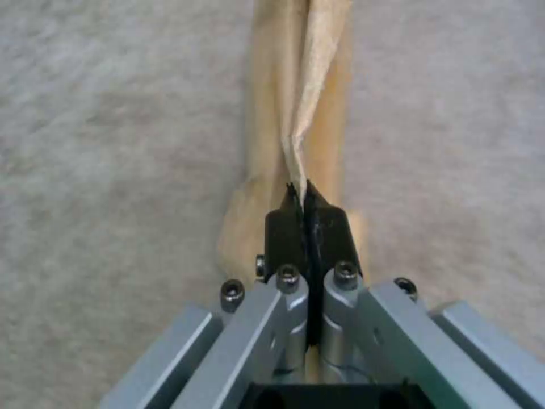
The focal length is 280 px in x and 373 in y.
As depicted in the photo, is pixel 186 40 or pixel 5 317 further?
pixel 186 40

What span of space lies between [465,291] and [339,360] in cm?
12.0

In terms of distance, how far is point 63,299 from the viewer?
0.116 m

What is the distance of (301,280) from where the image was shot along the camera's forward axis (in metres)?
0.094

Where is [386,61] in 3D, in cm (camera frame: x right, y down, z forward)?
(9.3, -8.9, 22.6)

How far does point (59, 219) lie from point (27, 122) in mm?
45

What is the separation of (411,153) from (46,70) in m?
0.229

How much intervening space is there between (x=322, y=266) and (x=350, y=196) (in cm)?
8.3

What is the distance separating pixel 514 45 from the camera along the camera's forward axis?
0.950 ft

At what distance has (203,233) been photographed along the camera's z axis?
0.140m

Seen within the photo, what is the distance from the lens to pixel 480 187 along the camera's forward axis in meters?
0.204

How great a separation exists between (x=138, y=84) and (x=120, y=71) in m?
0.012

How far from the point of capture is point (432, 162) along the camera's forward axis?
200 millimetres

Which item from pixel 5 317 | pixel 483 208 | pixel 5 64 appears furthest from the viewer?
pixel 483 208

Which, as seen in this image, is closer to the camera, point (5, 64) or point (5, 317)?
point (5, 317)

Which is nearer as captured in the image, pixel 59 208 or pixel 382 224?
pixel 59 208

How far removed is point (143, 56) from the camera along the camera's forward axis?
168 mm

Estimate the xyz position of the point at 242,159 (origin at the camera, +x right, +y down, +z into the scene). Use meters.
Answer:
(-0.018, -0.020, 0.160)

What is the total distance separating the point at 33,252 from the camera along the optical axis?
0.119 metres

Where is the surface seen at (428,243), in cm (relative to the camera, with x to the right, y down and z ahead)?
(9.9, 1.8, 17.4)

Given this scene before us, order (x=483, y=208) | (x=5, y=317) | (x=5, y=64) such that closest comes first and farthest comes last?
(x=5, y=317) < (x=5, y=64) < (x=483, y=208)

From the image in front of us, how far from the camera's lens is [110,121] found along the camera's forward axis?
0.488ft

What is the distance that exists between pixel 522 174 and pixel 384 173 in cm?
13.2
